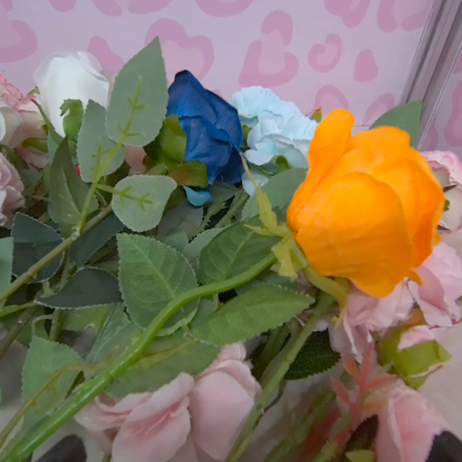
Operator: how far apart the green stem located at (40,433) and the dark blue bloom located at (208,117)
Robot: 159 mm
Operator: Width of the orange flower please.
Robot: 51 mm
